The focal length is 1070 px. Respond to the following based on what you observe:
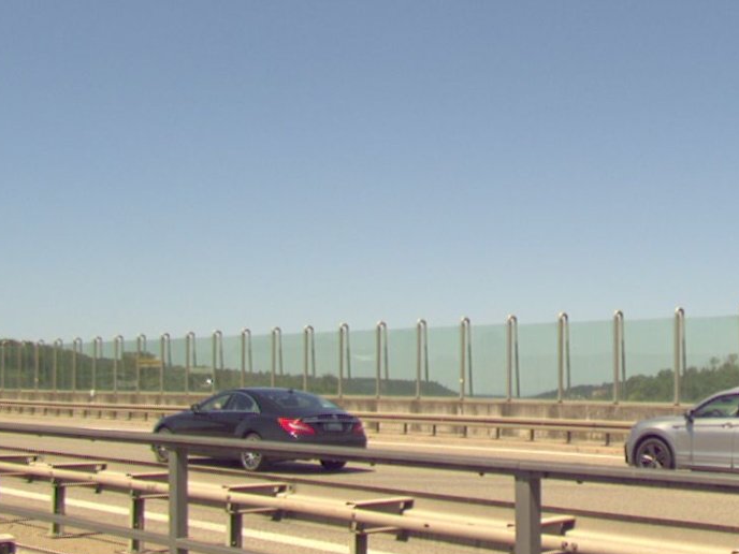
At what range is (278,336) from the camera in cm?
4063

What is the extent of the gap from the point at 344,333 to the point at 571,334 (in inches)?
393

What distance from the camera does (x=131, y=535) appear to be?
9.68 m

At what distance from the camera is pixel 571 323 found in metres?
29.9

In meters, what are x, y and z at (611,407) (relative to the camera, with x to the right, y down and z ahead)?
(6.62, 3.45, 28.58)

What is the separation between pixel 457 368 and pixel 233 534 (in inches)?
903

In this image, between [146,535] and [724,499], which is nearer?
[146,535]

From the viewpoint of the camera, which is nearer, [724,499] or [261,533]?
[261,533]

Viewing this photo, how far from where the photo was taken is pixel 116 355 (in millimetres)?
49752

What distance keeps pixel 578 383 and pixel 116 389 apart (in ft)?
84.8

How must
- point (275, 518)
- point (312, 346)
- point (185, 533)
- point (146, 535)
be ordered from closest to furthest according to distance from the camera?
point (275, 518)
point (146, 535)
point (185, 533)
point (312, 346)

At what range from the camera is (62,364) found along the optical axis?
54.3 meters

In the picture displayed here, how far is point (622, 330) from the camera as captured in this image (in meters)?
28.5

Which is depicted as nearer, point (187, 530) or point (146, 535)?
point (146, 535)

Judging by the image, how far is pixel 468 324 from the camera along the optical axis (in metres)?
32.9

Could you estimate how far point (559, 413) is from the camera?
29.8 m

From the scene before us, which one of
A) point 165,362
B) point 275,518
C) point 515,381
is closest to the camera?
point 275,518

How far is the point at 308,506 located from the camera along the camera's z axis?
6707mm

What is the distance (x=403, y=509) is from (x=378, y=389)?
29.6m

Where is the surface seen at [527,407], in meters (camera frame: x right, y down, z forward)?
(4.62, 3.69, 30.76)

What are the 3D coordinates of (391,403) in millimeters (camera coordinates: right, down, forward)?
(783, 4051, 35520)

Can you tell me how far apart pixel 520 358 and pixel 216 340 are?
51.9 feet

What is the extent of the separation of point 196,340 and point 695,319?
23934 millimetres
